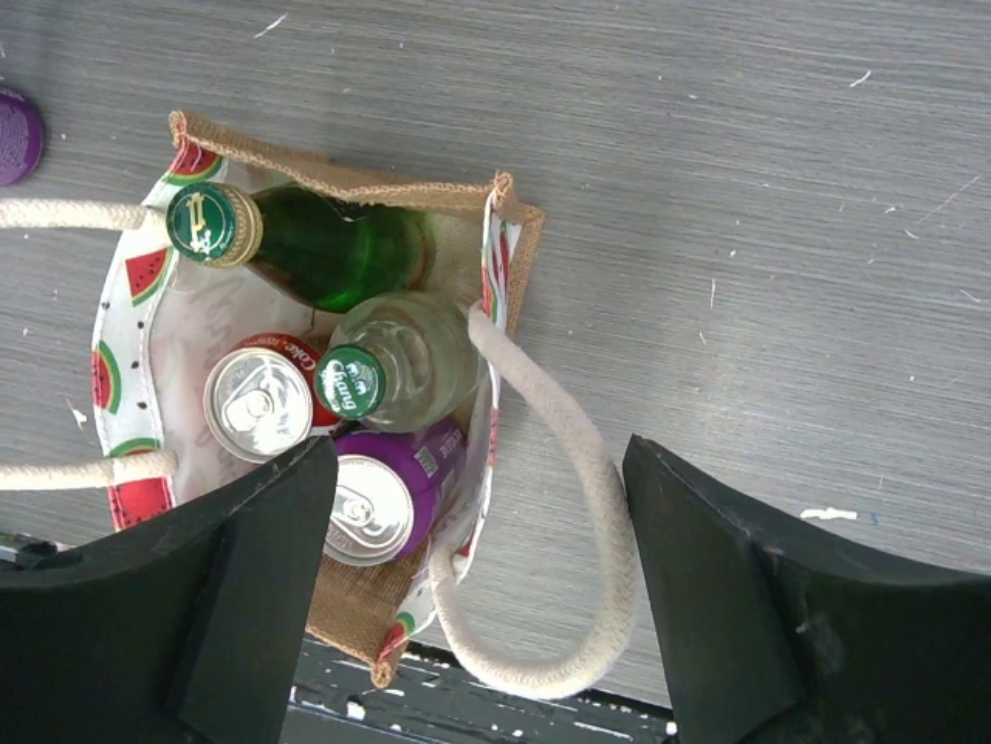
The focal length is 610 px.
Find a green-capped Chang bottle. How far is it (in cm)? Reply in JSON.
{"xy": [400, 365], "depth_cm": 23.6}
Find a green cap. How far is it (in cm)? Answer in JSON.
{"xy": [349, 386], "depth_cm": 21.5}
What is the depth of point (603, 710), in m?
0.400
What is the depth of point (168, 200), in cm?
24.2
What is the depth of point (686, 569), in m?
0.104
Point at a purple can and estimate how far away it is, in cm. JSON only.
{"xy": [397, 479], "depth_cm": 27.4}
